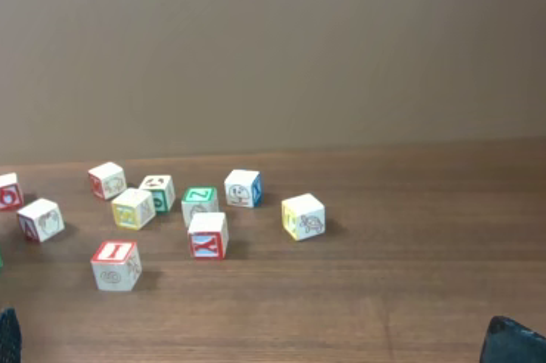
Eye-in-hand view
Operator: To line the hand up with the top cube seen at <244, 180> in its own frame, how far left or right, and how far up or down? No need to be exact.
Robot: left 1 centimeter, then down 15 centimeters
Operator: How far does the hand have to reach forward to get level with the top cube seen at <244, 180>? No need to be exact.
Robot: ~38 centimeters
